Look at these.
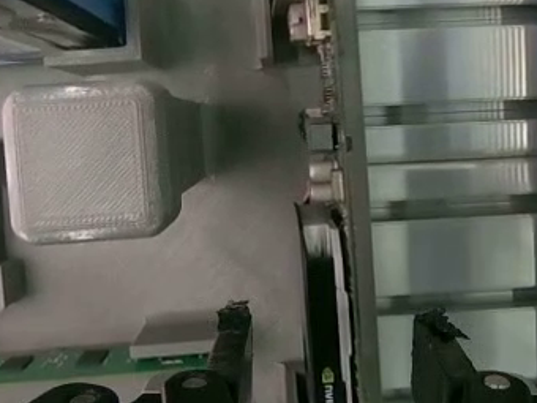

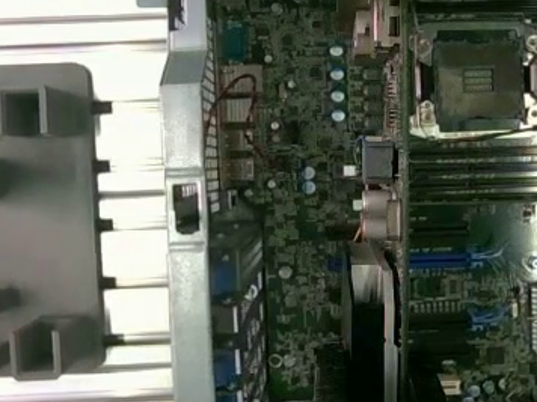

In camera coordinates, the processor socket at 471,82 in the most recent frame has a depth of 0.372 m.
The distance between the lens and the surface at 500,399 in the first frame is 0.099 m.
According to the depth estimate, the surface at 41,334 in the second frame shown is 0.409 m from the camera.
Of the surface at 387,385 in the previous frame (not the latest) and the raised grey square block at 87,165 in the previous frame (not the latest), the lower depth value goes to the raised grey square block at 87,165 in the previous frame (not the latest).
